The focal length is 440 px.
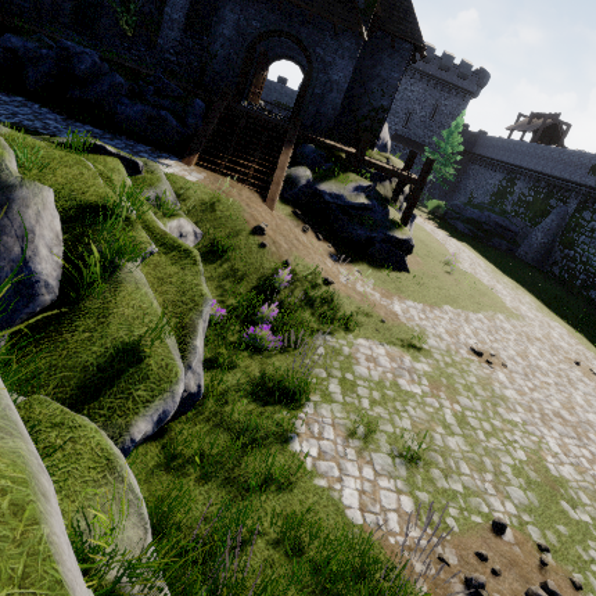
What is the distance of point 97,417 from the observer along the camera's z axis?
5.62m

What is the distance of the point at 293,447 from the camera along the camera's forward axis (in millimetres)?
7647

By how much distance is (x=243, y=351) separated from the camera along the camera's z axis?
9.68 metres

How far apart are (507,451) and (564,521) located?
167 centimetres

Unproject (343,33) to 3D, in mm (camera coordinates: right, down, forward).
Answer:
(2026, -11806, 18533)

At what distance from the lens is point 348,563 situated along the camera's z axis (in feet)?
19.6

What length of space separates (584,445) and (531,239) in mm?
30528

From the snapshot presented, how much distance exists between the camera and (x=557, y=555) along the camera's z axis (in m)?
7.40

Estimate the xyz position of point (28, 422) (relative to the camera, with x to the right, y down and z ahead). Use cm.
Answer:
(-244, 110, 443)

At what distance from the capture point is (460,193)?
5682 cm

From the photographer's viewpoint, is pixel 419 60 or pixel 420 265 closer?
pixel 420 265

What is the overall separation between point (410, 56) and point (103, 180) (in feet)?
65.2

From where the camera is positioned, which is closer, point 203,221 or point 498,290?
point 203,221

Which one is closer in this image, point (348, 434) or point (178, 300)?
point (178, 300)

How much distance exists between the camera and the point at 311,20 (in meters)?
17.5

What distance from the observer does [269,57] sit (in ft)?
94.5

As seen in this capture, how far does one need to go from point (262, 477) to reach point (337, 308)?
711cm

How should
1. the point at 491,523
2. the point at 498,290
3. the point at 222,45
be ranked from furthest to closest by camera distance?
the point at 498,290
the point at 222,45
the point at 491,523

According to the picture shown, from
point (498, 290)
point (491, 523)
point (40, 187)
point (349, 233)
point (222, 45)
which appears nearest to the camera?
point (40, 187)

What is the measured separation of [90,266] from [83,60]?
522 inches

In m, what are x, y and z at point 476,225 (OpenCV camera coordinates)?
(16.80, -6.92, 39.83)

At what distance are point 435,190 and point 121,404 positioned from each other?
56.3 m

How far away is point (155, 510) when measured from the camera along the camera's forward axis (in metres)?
5.85
